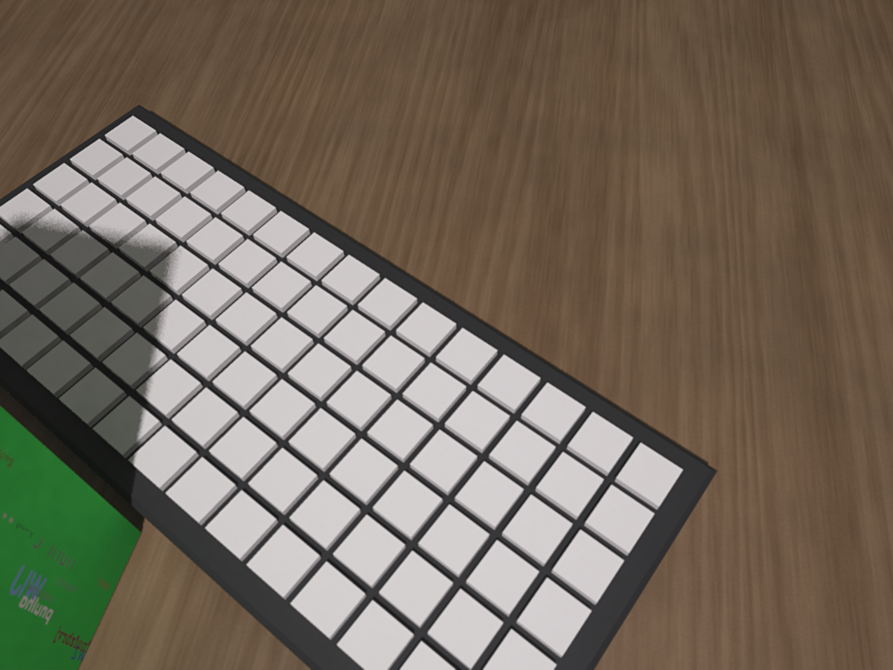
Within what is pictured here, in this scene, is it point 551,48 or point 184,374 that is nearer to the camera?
point 184,374

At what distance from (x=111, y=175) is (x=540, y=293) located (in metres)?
0.191

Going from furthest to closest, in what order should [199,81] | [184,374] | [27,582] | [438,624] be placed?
1. [199,81]
2. [184,374]
3. [438,624]
4. [27,582]

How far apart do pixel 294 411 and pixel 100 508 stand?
0.221 ft

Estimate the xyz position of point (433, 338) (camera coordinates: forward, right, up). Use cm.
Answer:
(27.7, -0.5, -0.1)

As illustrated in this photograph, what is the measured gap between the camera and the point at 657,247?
321 mm

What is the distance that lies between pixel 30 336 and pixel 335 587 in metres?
0.152

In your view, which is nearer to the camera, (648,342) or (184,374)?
(184,374)

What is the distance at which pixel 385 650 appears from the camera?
219 millimetres

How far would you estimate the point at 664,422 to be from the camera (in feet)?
0.908

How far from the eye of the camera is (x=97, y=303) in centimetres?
28.7

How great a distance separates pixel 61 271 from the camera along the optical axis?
0.299 meters

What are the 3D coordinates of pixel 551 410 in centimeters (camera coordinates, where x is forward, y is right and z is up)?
(26.1, 3.6, -2.6)

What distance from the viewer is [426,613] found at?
0.225m

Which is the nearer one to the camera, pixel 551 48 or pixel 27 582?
pixel 27 582

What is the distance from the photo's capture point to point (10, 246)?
0.991ft

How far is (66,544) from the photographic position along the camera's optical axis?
21.3 centimetres

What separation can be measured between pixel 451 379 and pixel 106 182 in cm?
17.7

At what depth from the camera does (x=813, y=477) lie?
26.5cm

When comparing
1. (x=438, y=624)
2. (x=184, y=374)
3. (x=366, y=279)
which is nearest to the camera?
(x=438, y=624)

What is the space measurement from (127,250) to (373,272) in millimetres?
100

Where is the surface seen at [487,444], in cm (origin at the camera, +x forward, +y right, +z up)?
(25.4, 1.4, -3.7)

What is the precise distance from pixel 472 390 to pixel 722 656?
0.382 feet
